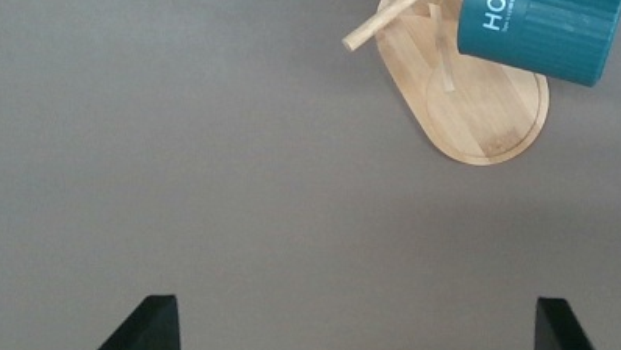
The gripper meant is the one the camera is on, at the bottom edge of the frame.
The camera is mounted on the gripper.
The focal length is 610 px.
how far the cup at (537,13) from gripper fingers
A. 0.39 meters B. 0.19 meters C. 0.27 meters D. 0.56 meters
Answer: C. 0.27 meters
